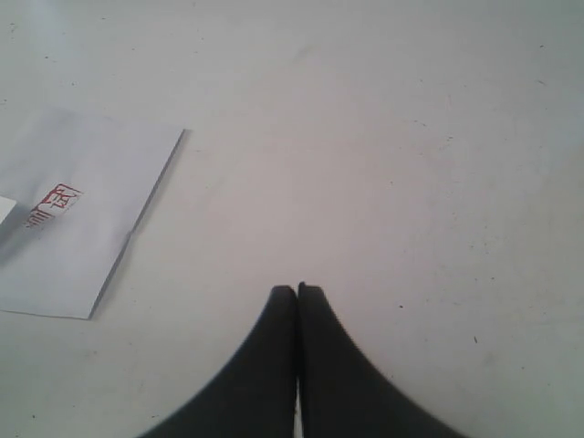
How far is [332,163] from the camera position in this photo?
314 mm

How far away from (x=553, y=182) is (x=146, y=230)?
0.28 meters

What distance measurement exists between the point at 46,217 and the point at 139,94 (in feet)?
0.41

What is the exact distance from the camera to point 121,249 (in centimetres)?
25.8

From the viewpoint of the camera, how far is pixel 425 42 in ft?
1.42

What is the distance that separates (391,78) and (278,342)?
0.34m

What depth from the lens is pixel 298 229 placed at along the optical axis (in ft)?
0.90

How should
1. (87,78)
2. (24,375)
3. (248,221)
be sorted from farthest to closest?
(87,78) → (248,221) → (24,375)

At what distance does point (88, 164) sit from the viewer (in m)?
0.30

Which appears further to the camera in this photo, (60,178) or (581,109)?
(581,109)

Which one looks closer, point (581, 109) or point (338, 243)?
point (338, 243)

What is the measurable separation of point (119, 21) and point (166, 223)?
0.25 meters

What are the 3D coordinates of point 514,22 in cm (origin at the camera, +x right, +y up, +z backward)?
(23.3, 18.4, -47.2)

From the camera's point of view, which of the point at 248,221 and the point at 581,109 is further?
the point at 581,109

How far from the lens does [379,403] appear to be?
69mm

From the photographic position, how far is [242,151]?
317 mm

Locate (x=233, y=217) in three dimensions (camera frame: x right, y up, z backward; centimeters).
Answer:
(-3.5, -1.2, -27.8)

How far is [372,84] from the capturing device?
0.38m

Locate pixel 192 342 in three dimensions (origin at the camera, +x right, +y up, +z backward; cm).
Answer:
(-4.9, -7.2, -22.7)

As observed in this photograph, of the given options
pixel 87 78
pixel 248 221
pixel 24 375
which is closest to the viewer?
pixel 24 375

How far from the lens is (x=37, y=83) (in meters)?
0.35

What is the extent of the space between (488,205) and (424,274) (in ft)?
0.25

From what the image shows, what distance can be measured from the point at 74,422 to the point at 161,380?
3.9 cm
